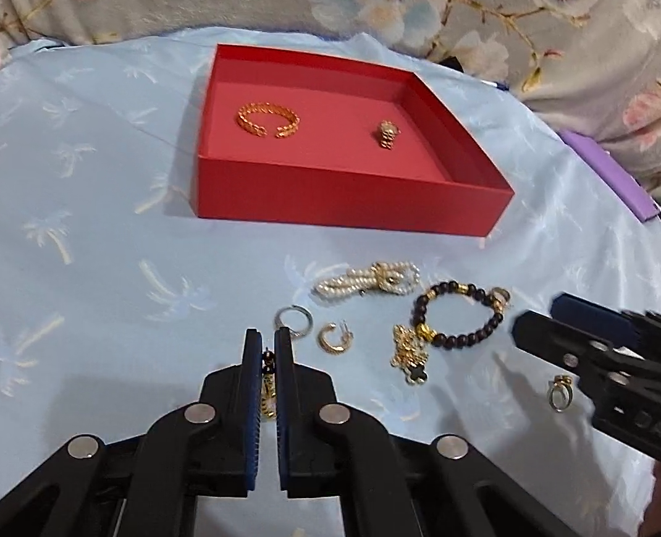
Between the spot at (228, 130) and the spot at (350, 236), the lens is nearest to the spot at (350, 236).
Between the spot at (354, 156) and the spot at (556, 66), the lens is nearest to the spot at (354, 156).
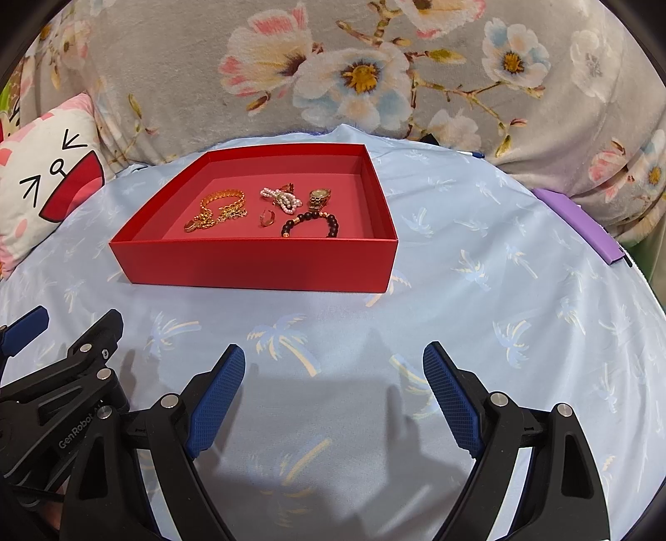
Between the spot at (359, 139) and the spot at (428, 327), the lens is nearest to the spot at (428, 327).
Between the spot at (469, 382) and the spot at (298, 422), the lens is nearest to the spot at (469, 382).
